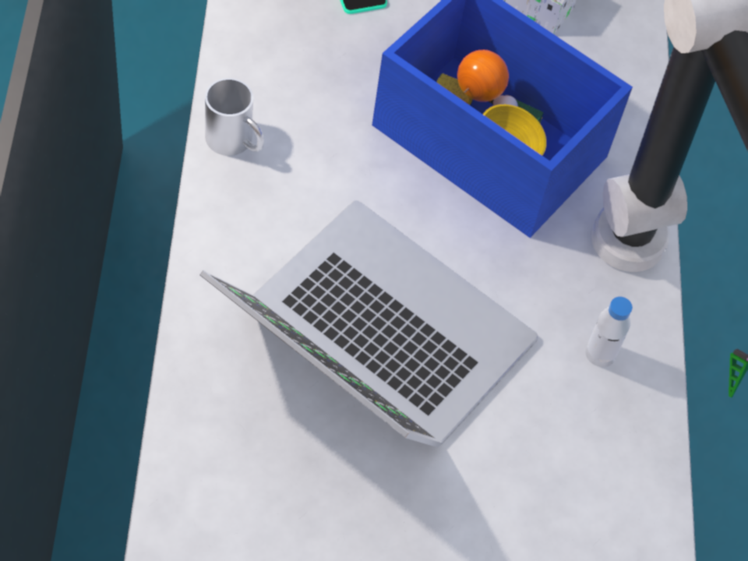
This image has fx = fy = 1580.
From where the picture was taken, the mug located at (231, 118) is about 7.4 ft away.
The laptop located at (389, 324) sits 7.2 ft from the camera.
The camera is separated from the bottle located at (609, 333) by 7.0 ft.
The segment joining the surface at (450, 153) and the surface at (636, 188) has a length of 0.9 ft.
